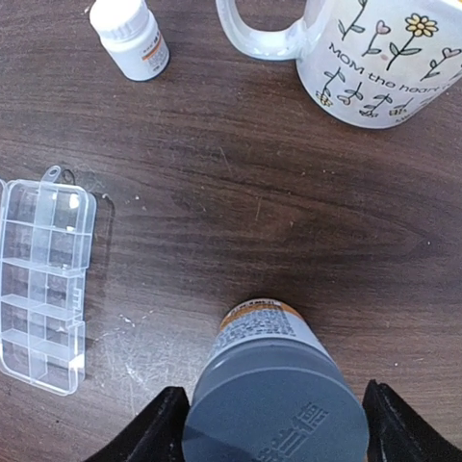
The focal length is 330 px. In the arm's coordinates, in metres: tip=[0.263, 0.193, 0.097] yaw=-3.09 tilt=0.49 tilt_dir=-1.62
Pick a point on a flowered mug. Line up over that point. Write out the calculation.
Flowered mug: pixel (376, 60)
Going straight down, the gripper lands at: (276, 403)
Error right in the picture ≈ 0.043 m
Error up in the picture ≈ 0.122 m
Picture right, in the arm's axes = (cos(yaw), sin(yaw)) = (cos(-3.09), sin(-3.09)) = (-0.999, -0.052)
Picture up, in the arm's axes = (-sin(yaw), cos(yaw)) = (0.052, -0.999)
Move = error right * picture right + error up * picture up = 0.043 * (-0.999, -0.052) + 0.122 * (0.052, -0.999) = (-0.037, -0.124) m
Goal = tip + move = (0.263, 0.193) + (-0.037, -0.124) = (0.226, 0.069) m
Length of the move = sqrt((-0.037)^2 + (-0.124)^2) = 0.129 m
Lined up to begin with (within 0.02 m)? 0.129 >= 0.02, so no
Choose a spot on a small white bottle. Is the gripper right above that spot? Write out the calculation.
Small white bottle: pixel (126, 28)
Going straight down, the gripper lands at: (276, 403)
Error right in the picture ≈ -0.070 m
Error up in the picture ≈ 0.159 m
Picture right, in the arm's axes = (cos(yaw), sin(yaw)) = (cos(-3.09), sin(-3.09)) = (-0.999, -0.052)
Picture up, in the arm's axes = (-sin(yaw), cos(yaw)) = (0.052, -0.999)
Move = error right * picture right + error up * picture up = -0.070 * (-0.999, -0.052) + 0.159 * (0.052, -0.999) = (0.078, -0.155) m
Goal = tip + move = (0.263, 0.193) + (0.078, -0.155) = (0.341, 0.038) m
Length of the move = sqrt(0.078^2 + (-0.155)^2) = 0.174 m
Lined up (within 0.02 m)? 0.174 >= 0.02, so no
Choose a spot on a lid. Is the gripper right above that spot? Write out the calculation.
Lid: pixel (26, 231)
Going straight down, the gripper lands at: (276, 403)
Error right in the picture ≈ -0.158 m
Error up in the picture ≈ 0.062 m
Picture right, in the arm's axes = (cos(yaw), sin(yaw)) = (cos(-3.09), sin(-3.09)) = (-0.999, -0.052)
Picture up, in the arm's axes = (-sin(yaw), cos(yaw)) = (0.052, -0.999)
Move = error right * picture right + error up * picture up = -0.158 * (-0.999, -0.052) + 0.062 * (0.052, -0.999) = (0.161, -0.054) m
Goal = tip + move = (0.263, 0.193) + (0.161, -0.054) = (0.424, 0.139) m
Length of the move = sqrt(0.161^2 + (-0.054)^2) = 0.170 m
Lined up (within 0.02 m)? 0.170 >= 0.02, so no
